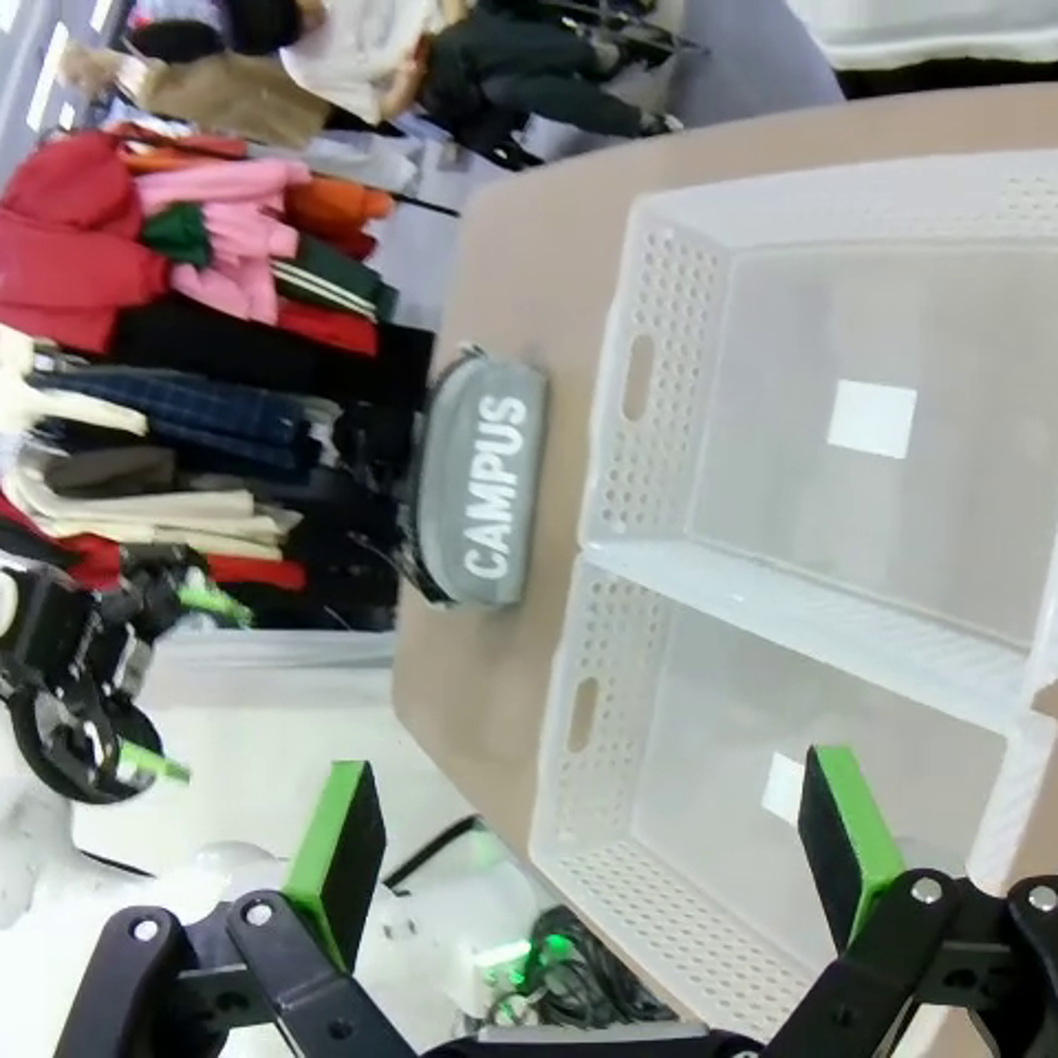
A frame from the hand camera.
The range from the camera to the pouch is 65.0cm.
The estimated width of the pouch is 10.4cm.
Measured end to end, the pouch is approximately 20.4cm.
